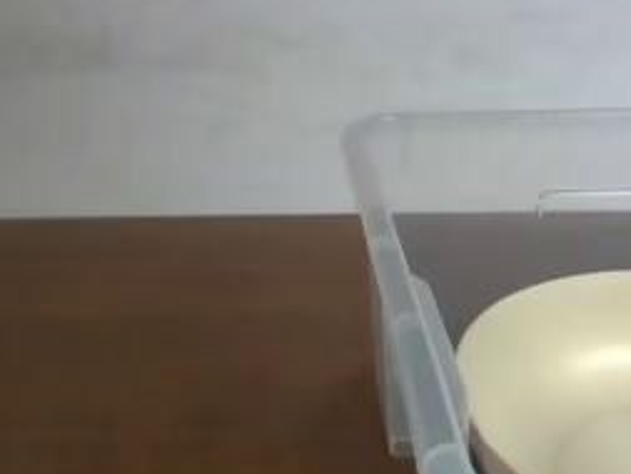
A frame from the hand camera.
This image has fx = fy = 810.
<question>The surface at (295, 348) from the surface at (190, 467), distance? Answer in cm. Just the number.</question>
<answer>11.2</answer>
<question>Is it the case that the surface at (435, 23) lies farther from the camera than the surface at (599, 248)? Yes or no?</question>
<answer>Yes</answer>
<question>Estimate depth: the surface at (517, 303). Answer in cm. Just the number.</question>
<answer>34.6</answer>
